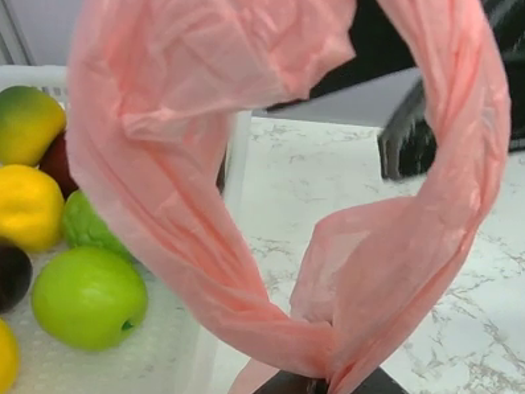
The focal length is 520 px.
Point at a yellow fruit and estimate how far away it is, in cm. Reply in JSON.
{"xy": [17, 197], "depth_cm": 43.6}
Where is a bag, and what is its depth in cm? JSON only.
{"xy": [193, 36], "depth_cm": 8.7}
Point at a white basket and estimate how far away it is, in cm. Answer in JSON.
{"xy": [155, 376], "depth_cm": 41.9}
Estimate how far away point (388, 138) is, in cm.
12.2
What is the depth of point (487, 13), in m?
0.117
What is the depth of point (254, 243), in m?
0.516
